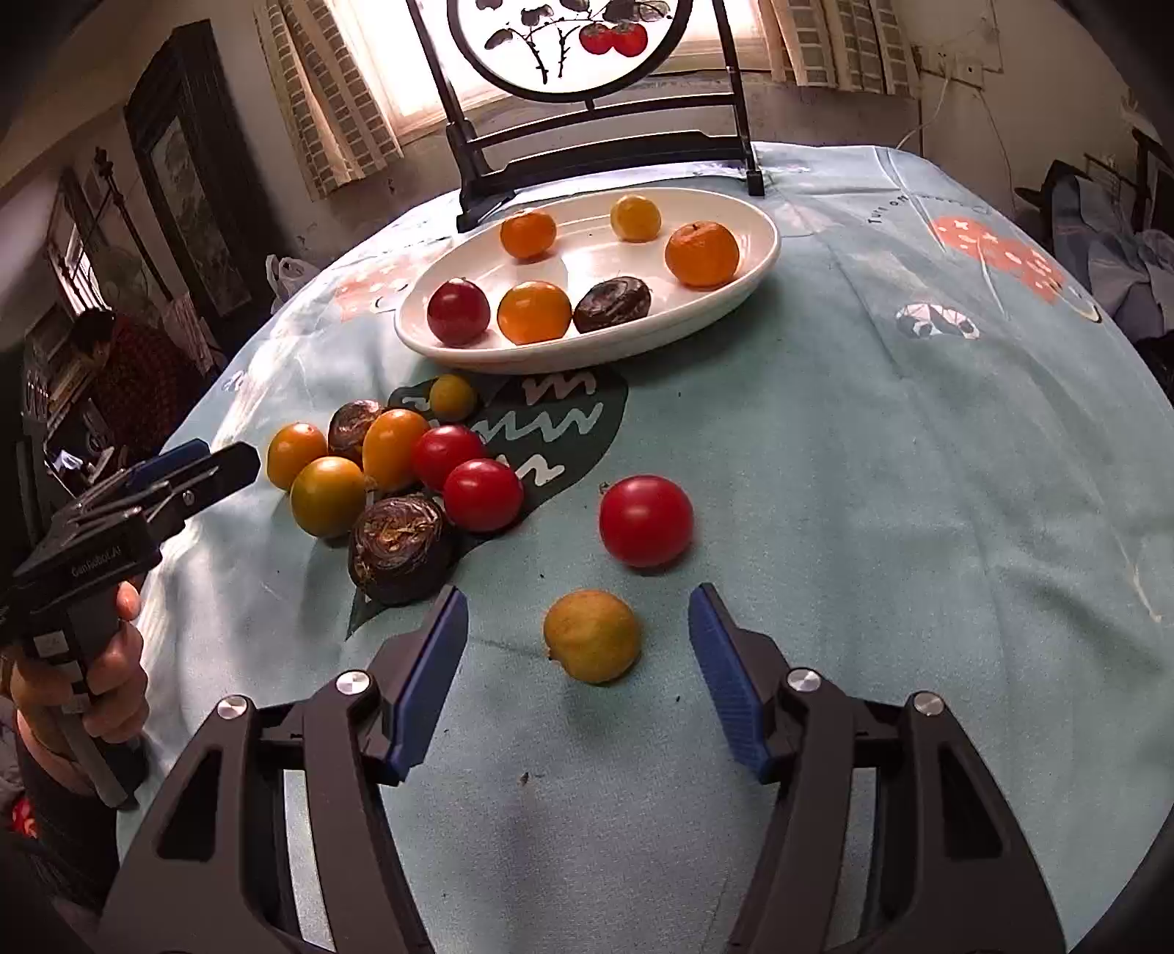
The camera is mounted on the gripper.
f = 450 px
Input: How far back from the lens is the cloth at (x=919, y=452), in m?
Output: about 0.145 metres
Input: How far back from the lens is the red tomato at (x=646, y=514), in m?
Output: about 0.138 metres
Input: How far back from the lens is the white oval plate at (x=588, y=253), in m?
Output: about 0.324 metres
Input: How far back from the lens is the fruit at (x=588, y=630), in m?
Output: about 0.119 metres
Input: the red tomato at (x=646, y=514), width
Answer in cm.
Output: about 3.0 centimetres
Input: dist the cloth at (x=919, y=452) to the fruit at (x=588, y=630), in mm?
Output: about 146 millimetres
